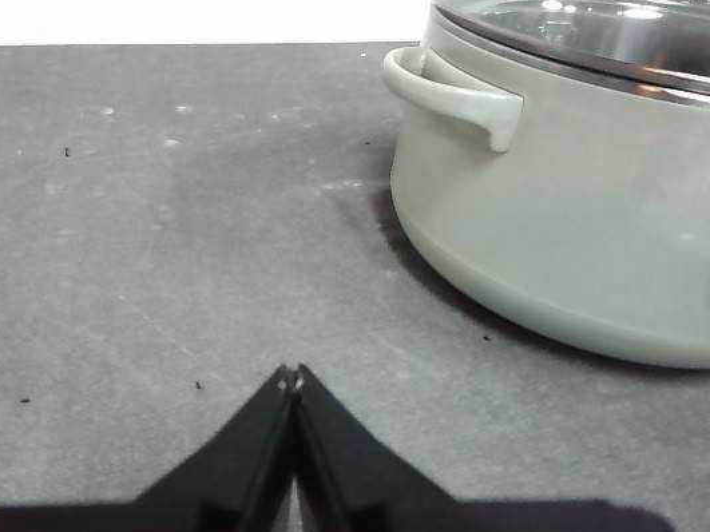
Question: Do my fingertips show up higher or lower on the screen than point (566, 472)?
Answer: higher

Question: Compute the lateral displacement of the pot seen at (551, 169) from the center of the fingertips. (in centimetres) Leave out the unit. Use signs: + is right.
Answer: +10.5

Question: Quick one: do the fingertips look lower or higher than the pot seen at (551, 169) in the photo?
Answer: lower

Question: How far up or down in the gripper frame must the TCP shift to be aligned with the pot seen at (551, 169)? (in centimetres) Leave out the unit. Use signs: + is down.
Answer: -2.1

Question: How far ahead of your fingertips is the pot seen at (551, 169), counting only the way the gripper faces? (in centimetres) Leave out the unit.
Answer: 13.0

